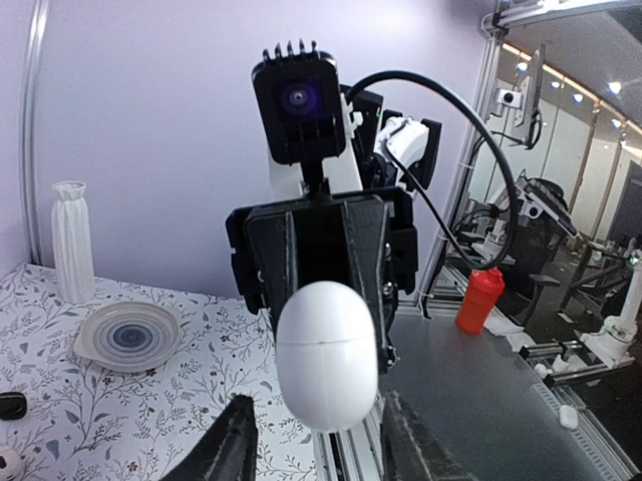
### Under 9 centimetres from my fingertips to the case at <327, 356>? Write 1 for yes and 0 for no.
1

